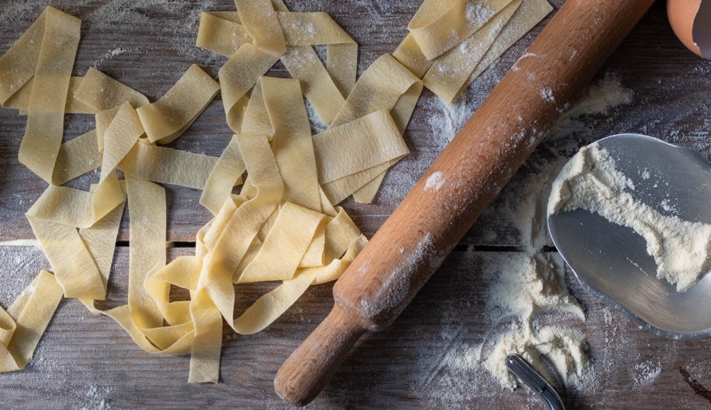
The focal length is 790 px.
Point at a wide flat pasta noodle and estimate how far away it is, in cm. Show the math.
Pixel: (49, 93)
Endpoints: (36, 174), (63, 14)
Size in pixels = √((63 − 36)² + (174 − 14)²) = 162 px
Actual size ≈ 10.0 cm
Depth = focal length × actual size / size in pixels = 790 × 10.0 / 162 = 48.8 cm
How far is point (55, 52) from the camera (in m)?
0.484
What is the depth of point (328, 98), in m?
0.481
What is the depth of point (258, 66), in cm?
48.4
